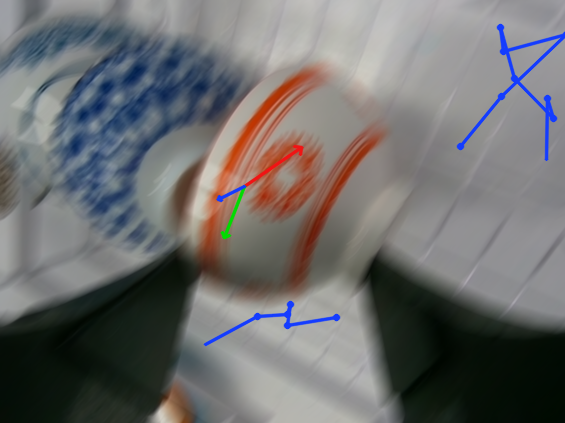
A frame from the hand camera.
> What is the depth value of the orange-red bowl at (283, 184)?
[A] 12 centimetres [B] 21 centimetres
[A]
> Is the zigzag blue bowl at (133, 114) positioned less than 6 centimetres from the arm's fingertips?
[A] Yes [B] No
[B]
